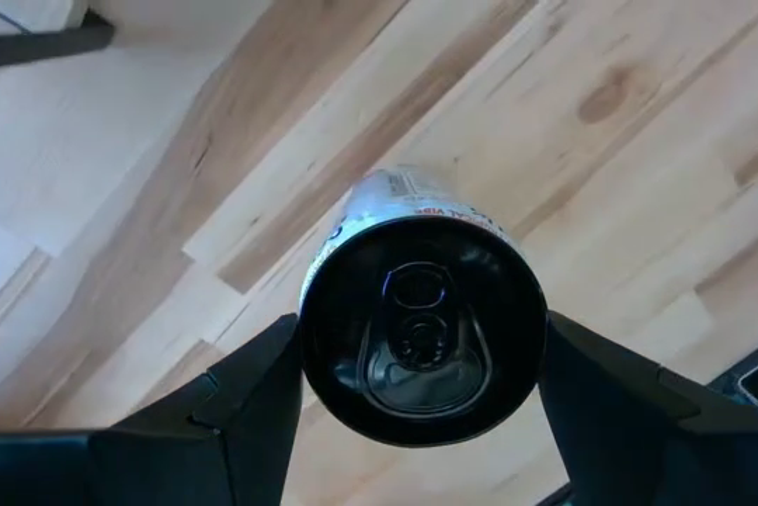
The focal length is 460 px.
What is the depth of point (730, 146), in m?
0.270
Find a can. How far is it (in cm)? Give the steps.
Position in the image: (423, 323)
Endpoints: (322, 247), (521, 401)
Size in the image = sqrt((521 - 322)^2 + (401 - 247)^2) = 252 px
Physical size ≈ 5.5 cm
Depth = focal length * physical size / size in the image = 460 * 5.5 / 252 = 10.0 cm
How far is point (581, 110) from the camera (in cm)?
24.8
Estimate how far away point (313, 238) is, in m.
0.259
